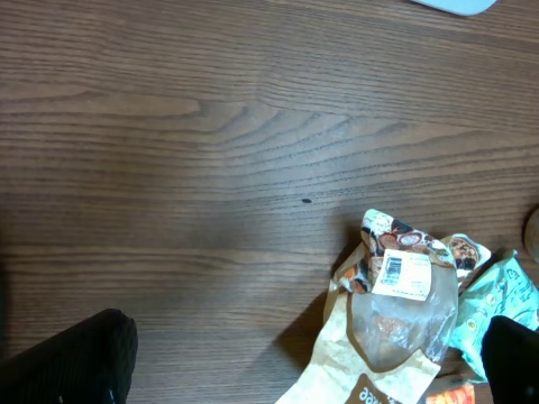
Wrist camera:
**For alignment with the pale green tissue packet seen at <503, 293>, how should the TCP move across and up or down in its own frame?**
The gripper should go 19 cm to the right and 16 cm down.

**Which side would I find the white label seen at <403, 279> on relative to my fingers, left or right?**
That's right.

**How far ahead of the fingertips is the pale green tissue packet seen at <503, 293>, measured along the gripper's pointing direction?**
About 20 cm, forward only.

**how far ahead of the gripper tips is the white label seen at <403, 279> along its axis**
That'd be 17 cm.

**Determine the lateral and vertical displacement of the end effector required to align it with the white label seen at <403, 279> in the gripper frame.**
Aligning the claw with the white label seen at <403, 279> in gripper coordinates takes 8 cm to the right and 11 cm down.

